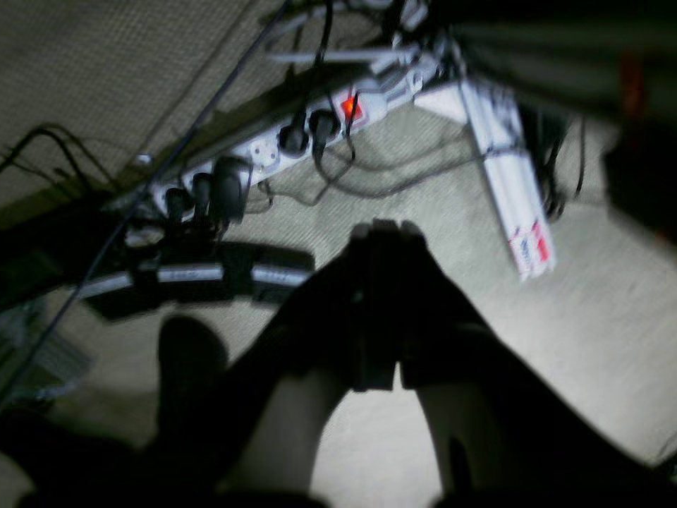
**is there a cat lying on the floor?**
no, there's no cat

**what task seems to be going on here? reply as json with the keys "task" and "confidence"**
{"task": "unclear, the gripper is over a floor area with cables and plugs", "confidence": "low"}

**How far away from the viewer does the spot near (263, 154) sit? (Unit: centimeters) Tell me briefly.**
Depth: 48.3 cm.

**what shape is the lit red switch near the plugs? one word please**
rectangular

